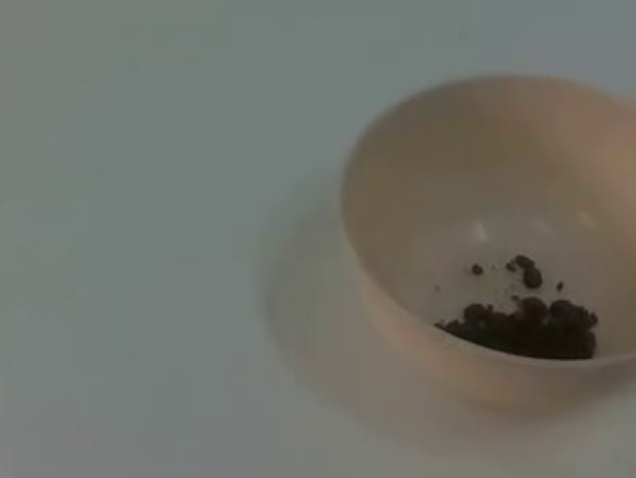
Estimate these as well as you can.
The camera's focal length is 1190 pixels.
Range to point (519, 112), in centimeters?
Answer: 50.0 cm
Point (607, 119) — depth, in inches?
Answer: 19.4 in
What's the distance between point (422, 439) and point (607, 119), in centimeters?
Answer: 15.0 cm
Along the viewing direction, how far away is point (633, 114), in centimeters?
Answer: 48.6 cm
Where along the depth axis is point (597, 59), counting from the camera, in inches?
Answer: 24.1 in
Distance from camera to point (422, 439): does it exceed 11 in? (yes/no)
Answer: yes
